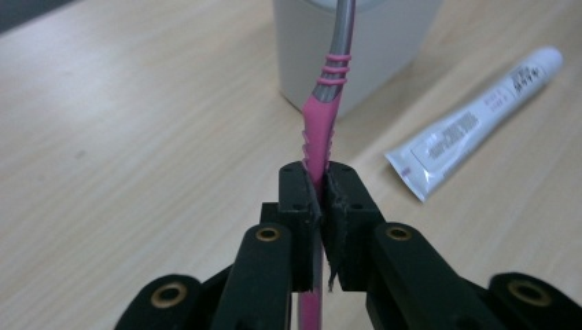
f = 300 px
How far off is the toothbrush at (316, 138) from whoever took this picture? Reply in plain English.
The toothbrush at (316, 138) is at a depth of 9.6 cm.

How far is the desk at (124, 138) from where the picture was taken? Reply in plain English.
The distance between the lens and the desk at (124, 138) is 25.8 cm.

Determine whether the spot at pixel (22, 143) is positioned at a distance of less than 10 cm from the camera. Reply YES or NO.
NO.

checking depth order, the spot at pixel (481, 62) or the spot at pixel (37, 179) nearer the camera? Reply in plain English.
Weighing the spot at pixel (481, 62) against the spot at pixel (37, 179) for camera distance, the nearer is the spot at pixel (37, 179).

